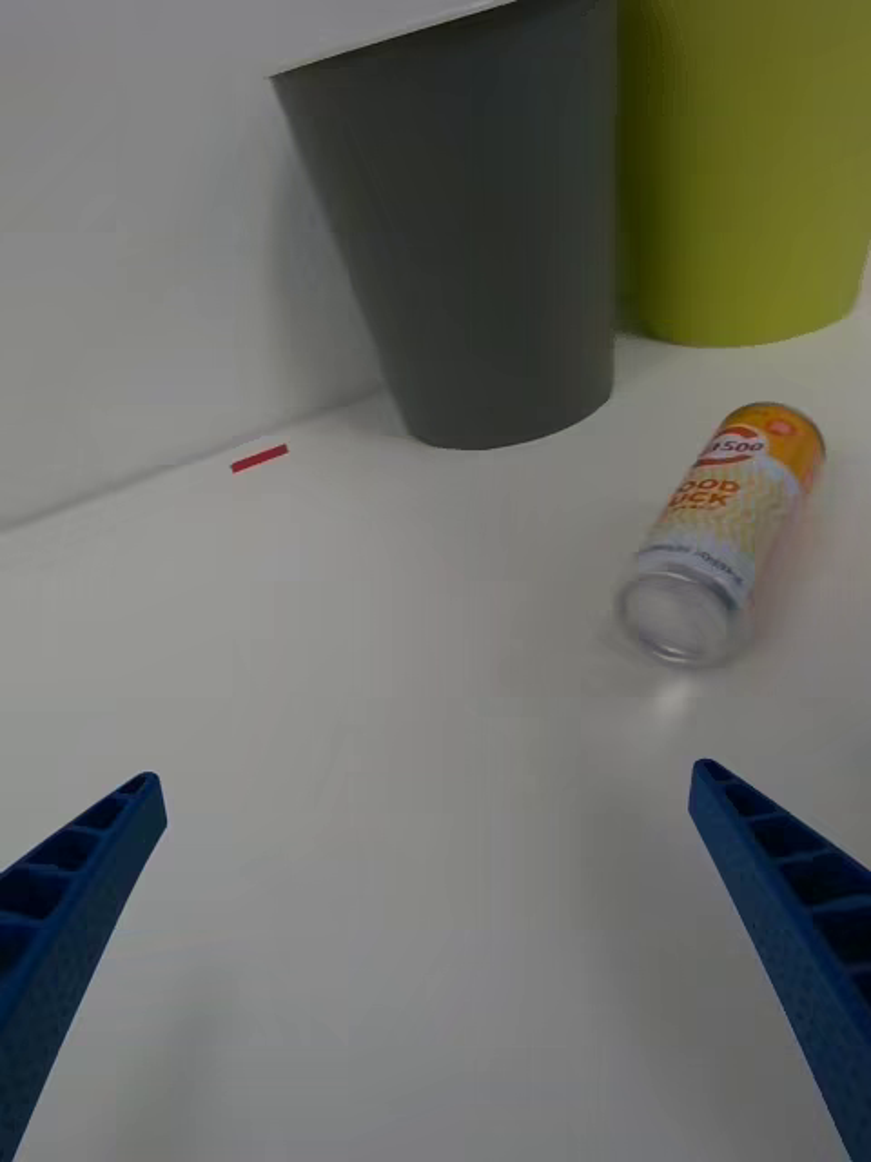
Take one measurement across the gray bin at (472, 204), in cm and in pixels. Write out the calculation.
Real size ≈ 22.8 cm
Edge pixels: (439, 26), (564, 428)
Apparent size = √((564 − 439)² + (428 − 26)²) = 421 px
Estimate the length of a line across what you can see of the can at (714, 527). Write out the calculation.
Real size ≈ 4.5 cm
Edge pixels: (666, 505), (771, 554)
Apparent size = √((771 − 666)² + (554 − 505)²) = 116 px
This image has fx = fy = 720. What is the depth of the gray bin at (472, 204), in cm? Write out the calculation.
Depth = focal length × real size ÷ apparent size = 720 × 22.8 ÷ 421 = 39.0 cm
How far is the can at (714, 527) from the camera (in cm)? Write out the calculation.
Depth = focal length × real size ÷ apparent size = 720 × 4.5 ÷ 116 = 27.9 cm
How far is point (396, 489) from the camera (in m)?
0.462
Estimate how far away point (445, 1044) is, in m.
0.196
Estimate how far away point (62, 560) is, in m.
0.494
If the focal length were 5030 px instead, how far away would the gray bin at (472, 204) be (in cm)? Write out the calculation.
Depth = focal length × real size ÷ apparent size = 5030 × 22.8 ÷ 421 = 272.4 cm
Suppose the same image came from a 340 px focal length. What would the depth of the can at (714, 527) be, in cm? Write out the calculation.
Depth = focal length × real size ÷ apparent size = 340 × 4.5 ÷ 116 = 13.2 cm
